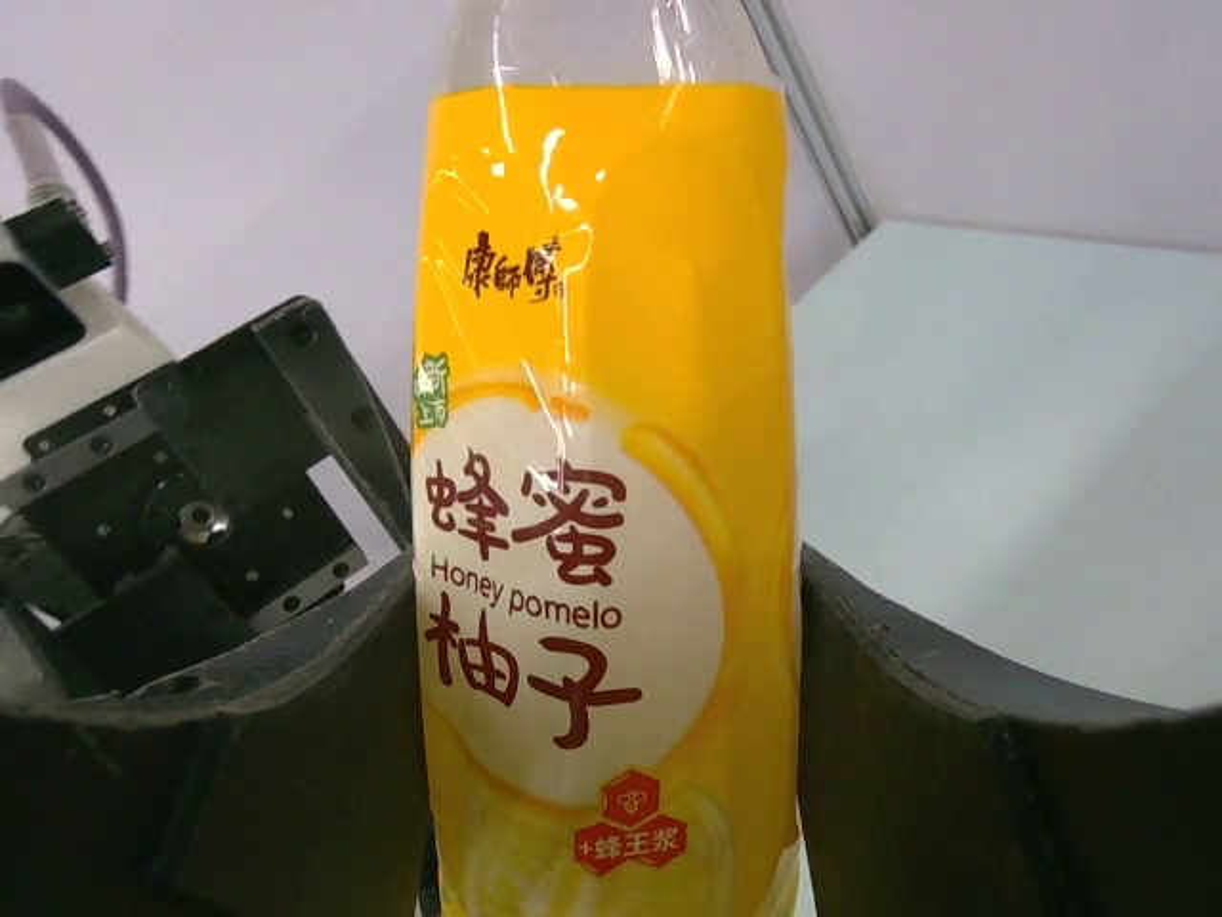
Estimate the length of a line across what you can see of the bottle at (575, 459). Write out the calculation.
Actual size ≈ 4.9 cm
Endpoints: (413, 462), (793, 455)
Apparent size = sqrt((793 - 413)^2 + (462 - 455)^2) = 380 px
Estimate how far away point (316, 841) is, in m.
0.079
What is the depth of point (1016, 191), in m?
0.715
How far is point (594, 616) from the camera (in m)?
0.090
